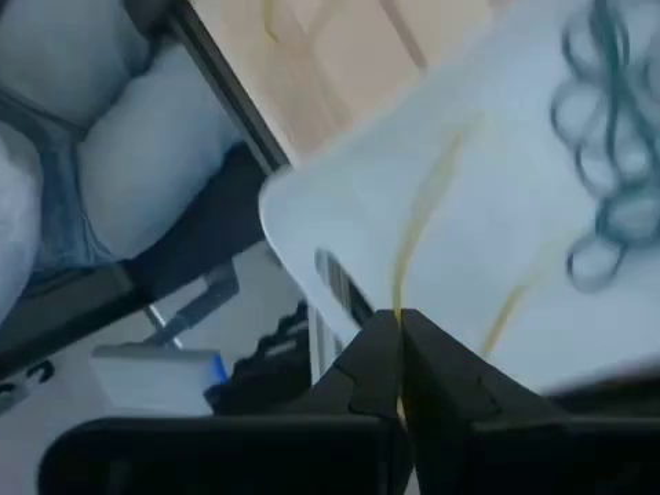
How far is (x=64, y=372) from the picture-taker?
5.540 ft

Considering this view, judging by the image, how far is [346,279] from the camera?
0.242 m

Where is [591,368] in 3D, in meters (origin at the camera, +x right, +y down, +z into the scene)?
(0.149, 0.069, 0.245)

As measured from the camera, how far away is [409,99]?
0.776 ft

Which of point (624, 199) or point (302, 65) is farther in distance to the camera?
point (302, 65)

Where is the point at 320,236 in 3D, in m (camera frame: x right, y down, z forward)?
(-0.005, -0.006, 0.248)

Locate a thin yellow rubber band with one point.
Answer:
(400, 280)

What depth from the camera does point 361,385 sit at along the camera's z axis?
0.067 metres

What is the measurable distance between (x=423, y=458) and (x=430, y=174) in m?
0.189

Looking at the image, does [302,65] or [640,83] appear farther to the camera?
[302,65]

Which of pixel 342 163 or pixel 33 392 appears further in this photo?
pixel 33 392

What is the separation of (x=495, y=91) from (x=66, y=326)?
0.528 meters

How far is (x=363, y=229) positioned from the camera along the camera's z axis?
0.280m

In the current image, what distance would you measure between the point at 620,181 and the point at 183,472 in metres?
0.231

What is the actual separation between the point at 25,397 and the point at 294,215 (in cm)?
179.2

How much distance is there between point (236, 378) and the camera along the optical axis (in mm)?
451

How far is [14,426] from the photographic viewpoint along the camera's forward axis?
5.027ft

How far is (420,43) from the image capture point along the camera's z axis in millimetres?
224

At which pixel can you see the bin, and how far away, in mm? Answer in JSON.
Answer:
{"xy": [367, 206], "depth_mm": 273}
